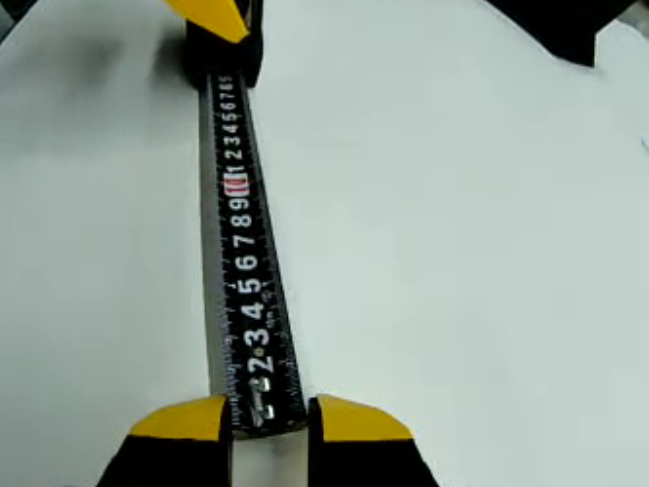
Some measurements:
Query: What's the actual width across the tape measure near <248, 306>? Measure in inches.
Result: 1 in.
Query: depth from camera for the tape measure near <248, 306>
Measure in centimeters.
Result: 14 cm.
